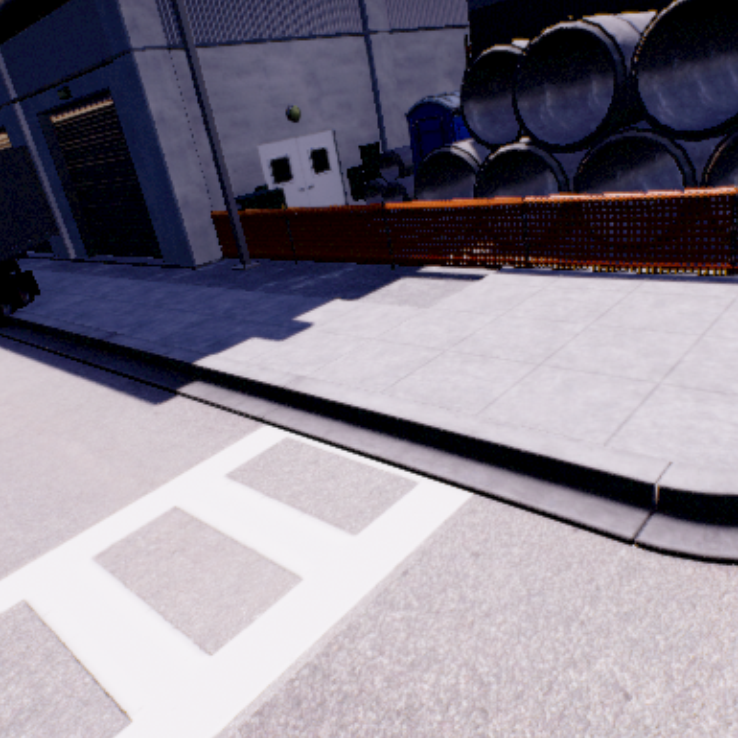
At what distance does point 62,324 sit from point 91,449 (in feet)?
19.2

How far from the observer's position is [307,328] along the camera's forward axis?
9237 mm

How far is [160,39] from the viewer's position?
14.4 metres

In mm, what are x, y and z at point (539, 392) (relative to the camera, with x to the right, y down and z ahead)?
(1693, 232, 6057)

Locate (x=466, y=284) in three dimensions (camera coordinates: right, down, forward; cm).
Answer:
(166, -142, 1038)

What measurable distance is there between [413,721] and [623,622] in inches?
55.6

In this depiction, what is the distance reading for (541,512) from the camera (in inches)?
186

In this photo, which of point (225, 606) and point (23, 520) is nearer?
point (225, 606)

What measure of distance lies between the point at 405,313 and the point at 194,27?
35.6 feet

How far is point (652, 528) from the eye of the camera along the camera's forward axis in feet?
14.1

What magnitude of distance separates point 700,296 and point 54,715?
7.82 m

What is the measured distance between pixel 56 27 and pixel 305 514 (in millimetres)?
16699

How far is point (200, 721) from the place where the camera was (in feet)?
11.8

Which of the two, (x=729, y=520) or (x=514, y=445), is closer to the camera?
(x=729, y=520)

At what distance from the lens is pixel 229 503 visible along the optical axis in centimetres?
571

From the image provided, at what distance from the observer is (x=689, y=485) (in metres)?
4.31

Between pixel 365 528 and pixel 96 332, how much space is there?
8.08 meters

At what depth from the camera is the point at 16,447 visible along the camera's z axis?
25.5 ft

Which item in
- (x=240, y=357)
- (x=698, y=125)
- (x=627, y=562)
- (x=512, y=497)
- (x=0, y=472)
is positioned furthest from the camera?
(x=698, y=125)

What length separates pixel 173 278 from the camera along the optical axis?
15302 mm

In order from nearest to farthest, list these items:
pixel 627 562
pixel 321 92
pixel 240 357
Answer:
pixel 627 562, pixel 240 357, pixel 321 92

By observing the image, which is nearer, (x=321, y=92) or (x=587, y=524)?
(x=587, y=524)

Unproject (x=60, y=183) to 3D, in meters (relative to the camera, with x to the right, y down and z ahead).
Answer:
(-9.90, -5.95, 19.87)
